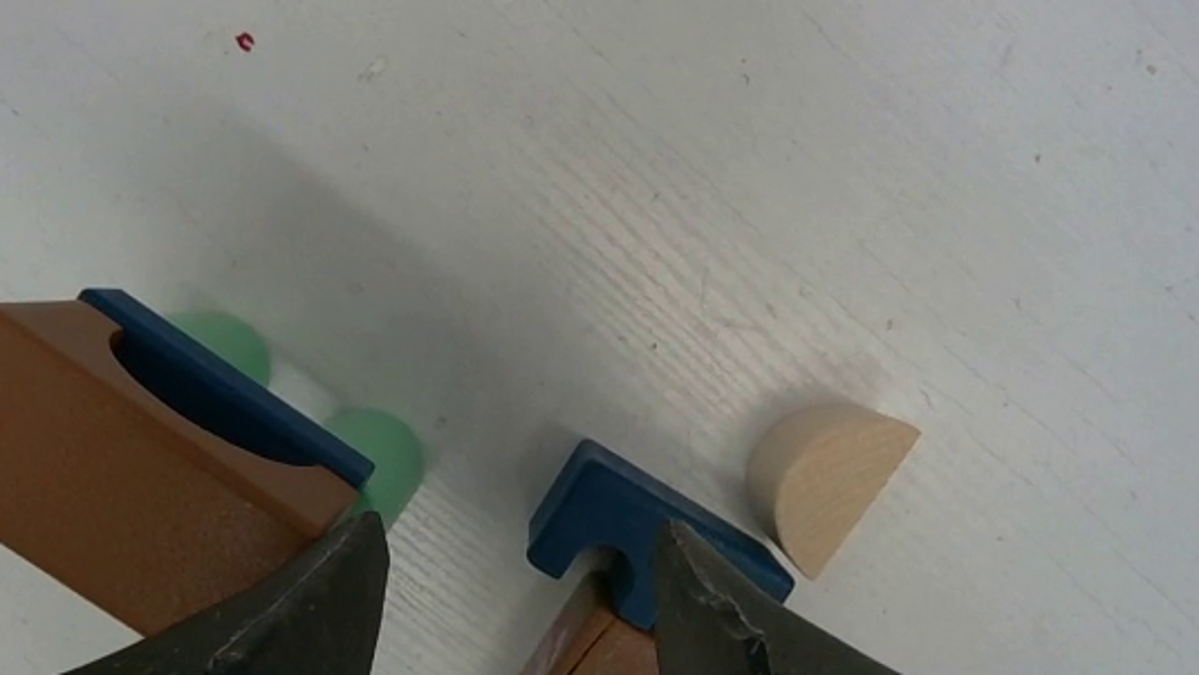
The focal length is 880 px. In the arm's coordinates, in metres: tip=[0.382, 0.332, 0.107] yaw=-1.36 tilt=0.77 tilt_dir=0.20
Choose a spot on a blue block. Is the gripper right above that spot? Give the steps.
Blue block: at (606, 503)
Going straight down, the gripper lands at: (528, 468)
Gap right in the image: about 0.019 m
Gap up in the image: about -0.004 m
Image right, in the arm's axes = (cos(yaw), sin(yaw)) = (cos(-1.36), sin(-1.36)) = (0.209, -0.978)
Image up, in the arm's axes = (-sin(yaw), cos(yaw)) = (0.978, 0.209)
Move = gap right * image right + gap up * image up = 0.019 * (0.209, -0.978) + (-0.004) * (0.978, 0.209) = (0.000, -0.019) m
New position = tip + move = (0.382, 0.332) + (0.000, -0.019) = (0.382, 0.313) m
Length of the move = sqrt(0.000^2 + (-0.019)^2) = 0.019 m
Lined up (within 0.02 m)? 0.019 < 0.02, so yes
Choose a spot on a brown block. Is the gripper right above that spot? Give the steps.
Brown block: at (32, 436)
Going straight down, the gripper lands at: (528, 468)
Gap right in the image: about -0.069 m
Gap up in the image: about 0.020 m
Image right, in the arm's axes = (cos(yaw), sin(yaw)) = (cos(-1.36), sin(-1.36)) = (0.209, -0.978)
Image up, in the arm's axes = (-sin(yaw), cos(yaw)) = (0.978, 0.209)
Move = gap right * image right + gap up * image up = -0.069 * (0.209, -0.978) + 0.020 * (0.978, 0.209) = (0.005, 0.072) m
New position = tip + move = (0.382, 0.332) + (0.005, 0.072) = (0.387, 0.404) m
Length of the move = sqrt(0.005^2 + 0.072^2) = 0.072 m
Lined up (within 0.02 m)? 0.072 >= 0.02, so no
